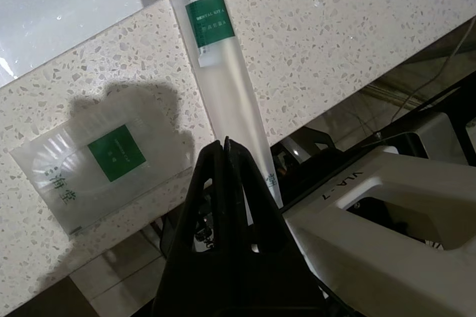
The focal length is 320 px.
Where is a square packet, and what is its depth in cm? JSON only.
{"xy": [107, 168], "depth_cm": 21.9}
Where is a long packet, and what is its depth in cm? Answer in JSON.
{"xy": [221, 79], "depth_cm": 22.5}
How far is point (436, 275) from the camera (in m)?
0.227
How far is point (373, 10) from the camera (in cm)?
24.5
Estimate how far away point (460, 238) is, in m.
0.299
